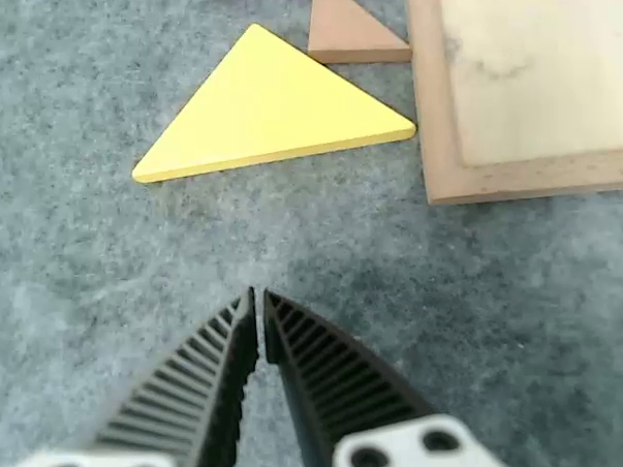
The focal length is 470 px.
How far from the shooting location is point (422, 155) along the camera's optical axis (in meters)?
0.170

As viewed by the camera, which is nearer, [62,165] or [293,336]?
[293,336]

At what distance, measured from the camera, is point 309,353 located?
0.322ft

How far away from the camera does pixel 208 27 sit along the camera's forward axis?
20.0 cm

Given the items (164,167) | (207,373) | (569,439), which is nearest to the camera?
(207,373)

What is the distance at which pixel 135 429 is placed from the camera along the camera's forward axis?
8.2cm

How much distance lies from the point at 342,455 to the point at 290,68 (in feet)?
0.489

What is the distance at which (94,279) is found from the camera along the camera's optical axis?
0.182 metres

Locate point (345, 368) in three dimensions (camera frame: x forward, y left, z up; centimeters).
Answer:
(9.4, -0.7, -2.7)

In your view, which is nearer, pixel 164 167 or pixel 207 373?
pixel 207 373

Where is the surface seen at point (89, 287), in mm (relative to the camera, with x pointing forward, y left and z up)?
(182, 86, -21)

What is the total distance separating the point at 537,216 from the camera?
0.161 metres

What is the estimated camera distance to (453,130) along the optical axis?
0.167m

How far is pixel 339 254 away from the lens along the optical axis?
169 mm

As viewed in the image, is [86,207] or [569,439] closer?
[569,439]

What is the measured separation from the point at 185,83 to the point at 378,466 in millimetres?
170

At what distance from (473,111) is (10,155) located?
0.190 metres

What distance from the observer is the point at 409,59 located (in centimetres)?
18.3

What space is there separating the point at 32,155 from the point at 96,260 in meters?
0.058

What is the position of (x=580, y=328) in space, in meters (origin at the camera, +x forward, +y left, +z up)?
(0.151, -0.087, -0.031)

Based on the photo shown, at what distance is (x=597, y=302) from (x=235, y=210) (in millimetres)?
129

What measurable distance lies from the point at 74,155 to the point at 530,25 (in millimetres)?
185

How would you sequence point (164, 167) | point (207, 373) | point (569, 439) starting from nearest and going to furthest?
1. point (207, 373)
2. point (569, 439)
3. point (164, 167)
